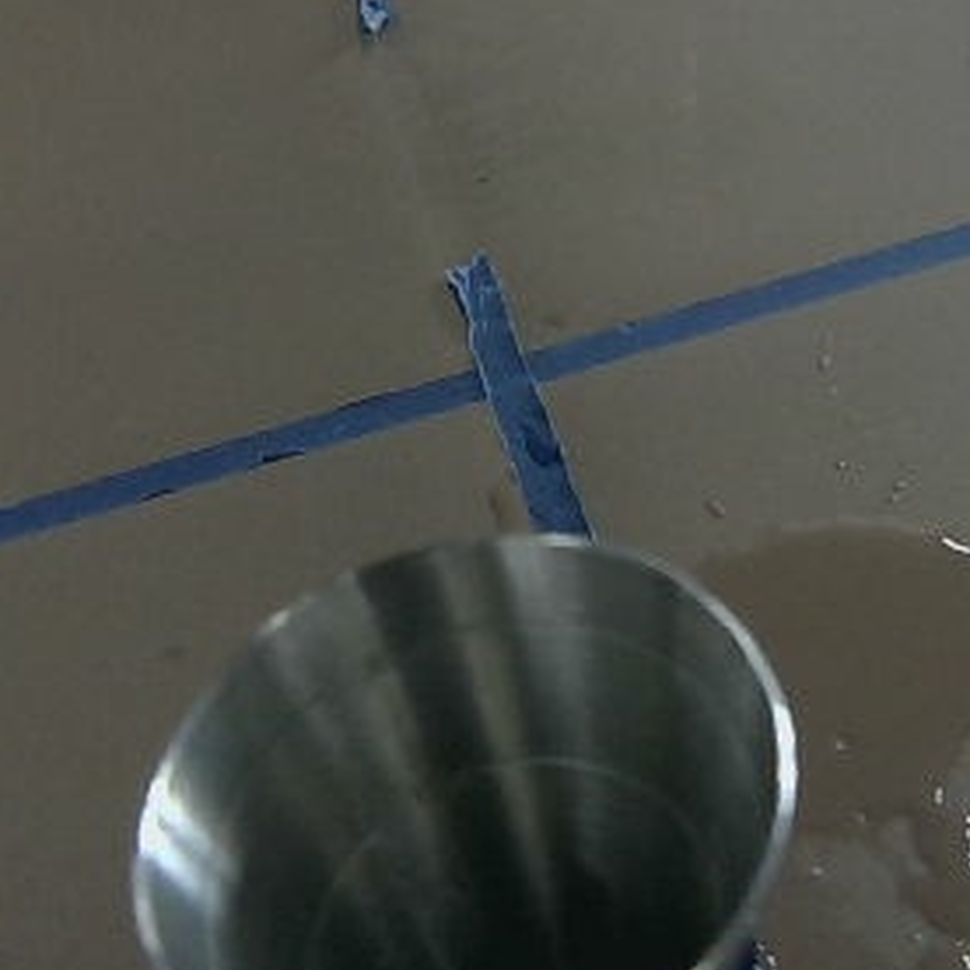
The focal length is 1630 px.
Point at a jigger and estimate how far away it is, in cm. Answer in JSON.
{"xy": [467, 828], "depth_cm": 15.9}
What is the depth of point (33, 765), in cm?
26.7
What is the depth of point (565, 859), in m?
0.164
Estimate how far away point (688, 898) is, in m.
0.156
